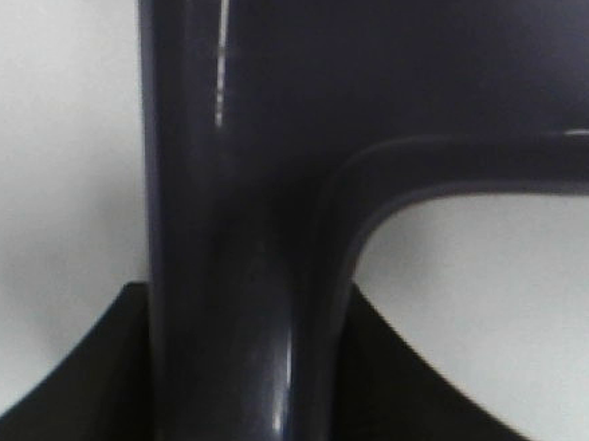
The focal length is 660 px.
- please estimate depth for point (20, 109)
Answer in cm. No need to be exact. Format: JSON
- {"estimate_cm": 11}
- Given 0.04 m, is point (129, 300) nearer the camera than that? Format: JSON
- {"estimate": false}
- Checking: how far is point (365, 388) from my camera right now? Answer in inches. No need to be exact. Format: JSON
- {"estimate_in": 4}
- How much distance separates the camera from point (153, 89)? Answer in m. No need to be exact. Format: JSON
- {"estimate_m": 0.11}
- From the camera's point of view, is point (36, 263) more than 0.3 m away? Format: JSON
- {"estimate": false}
